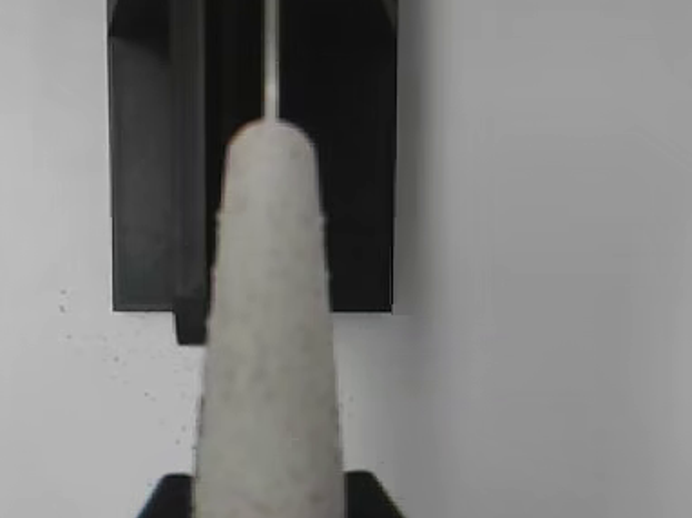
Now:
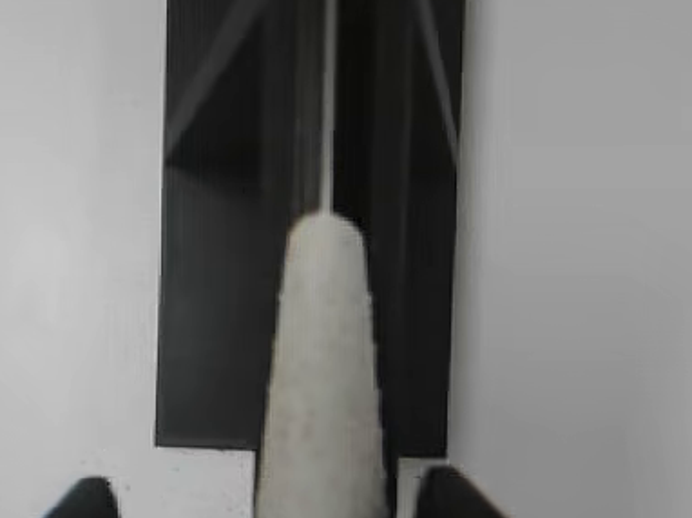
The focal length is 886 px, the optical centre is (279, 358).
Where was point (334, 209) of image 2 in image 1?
moved
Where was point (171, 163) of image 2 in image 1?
[113, 32]
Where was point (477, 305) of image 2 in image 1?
[418, 163]
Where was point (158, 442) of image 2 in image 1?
[116, 307]
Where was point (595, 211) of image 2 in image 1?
[530, 66]
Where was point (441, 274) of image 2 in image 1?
[382, 133]
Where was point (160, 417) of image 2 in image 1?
[116, 283]
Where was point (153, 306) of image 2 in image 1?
[104, 176]
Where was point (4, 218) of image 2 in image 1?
out of view
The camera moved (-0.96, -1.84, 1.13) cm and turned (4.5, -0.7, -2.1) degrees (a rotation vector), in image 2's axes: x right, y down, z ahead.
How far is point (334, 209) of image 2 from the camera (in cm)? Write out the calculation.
Match in image 1: it moved, so can't triangulate
Depth ~ 10.3 cm
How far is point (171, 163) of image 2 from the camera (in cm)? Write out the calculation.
Match in image 1: (113, 32)
Lens distortion: small
Corrected for the turn = (113, 32) rotated by (-4.5, 0.7, 2.1) degrees = (139, 104)
Shift in y = 104 - 163 = -59 px
Pixels from centre = 104 - 358 = -254 px
Depth = (focal length * move down - pixels from centre * move ahead) / shift = (886 * (-1.84) - (-254) * 1.13) / (-59) = (-1630.24 - (-287.02)) / (-59) = -1343.22 / (-59) = 22.8 cm
